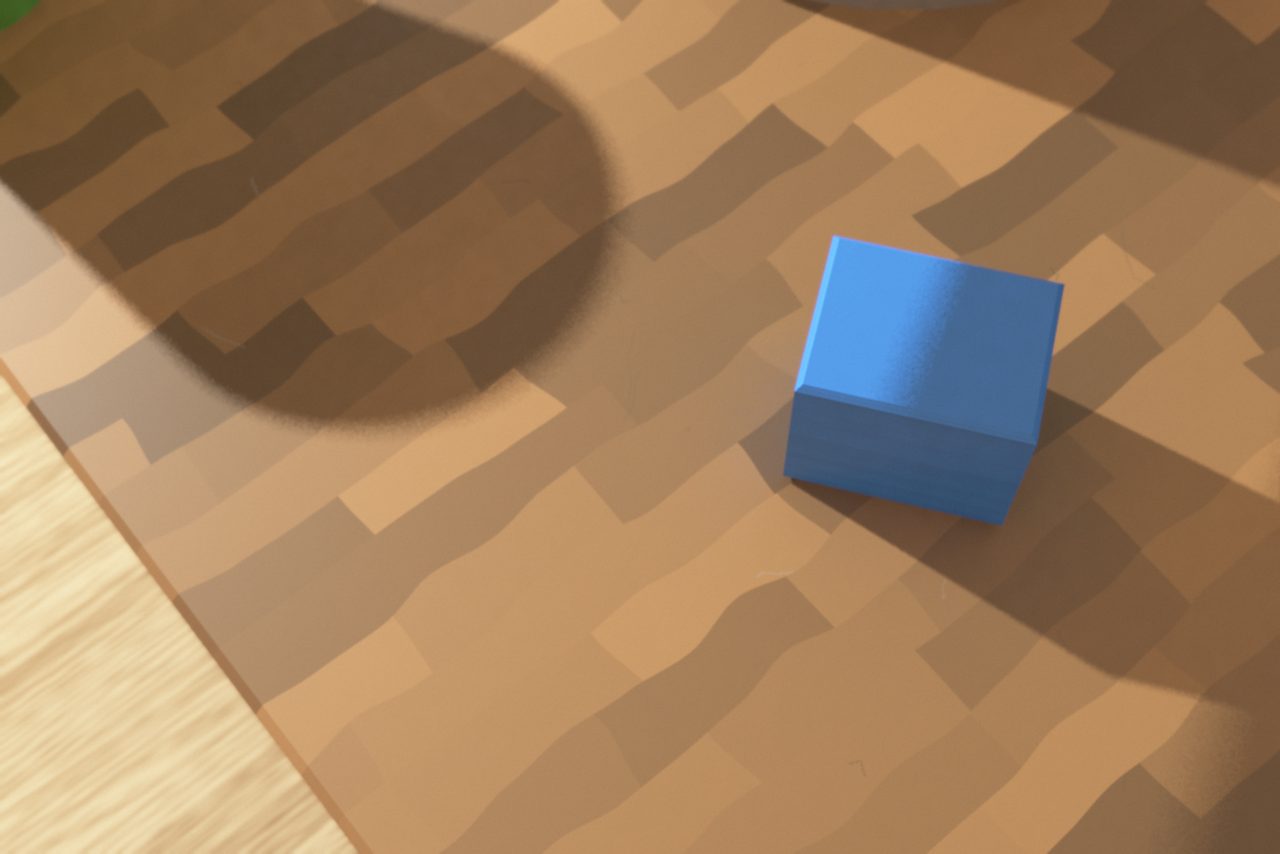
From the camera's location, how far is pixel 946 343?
0.30m

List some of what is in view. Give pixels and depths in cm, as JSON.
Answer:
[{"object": "block", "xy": [923, 380], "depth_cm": 29.7}]

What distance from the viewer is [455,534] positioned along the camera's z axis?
1.068ft

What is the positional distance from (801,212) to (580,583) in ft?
0.32

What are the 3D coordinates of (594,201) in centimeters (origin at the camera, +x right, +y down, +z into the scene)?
(-1.0, -4.9, 36.1)

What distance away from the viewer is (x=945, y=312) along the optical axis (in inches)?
11.95

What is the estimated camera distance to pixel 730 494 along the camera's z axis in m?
0.33

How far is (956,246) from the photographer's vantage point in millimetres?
354

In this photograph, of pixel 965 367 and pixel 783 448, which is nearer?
pixel 965 367

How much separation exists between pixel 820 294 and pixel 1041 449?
0.06 meters

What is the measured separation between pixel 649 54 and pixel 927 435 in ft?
0.42

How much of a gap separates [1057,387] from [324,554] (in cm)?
15.0

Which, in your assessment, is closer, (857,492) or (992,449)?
(992,449)

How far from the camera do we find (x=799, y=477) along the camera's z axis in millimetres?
328

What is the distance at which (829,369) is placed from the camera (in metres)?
0.30

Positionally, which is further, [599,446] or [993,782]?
[599,446]

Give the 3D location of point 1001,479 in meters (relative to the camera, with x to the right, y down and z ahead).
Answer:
(0.067, 0.010, 0.307)

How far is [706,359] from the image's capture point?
343 mm
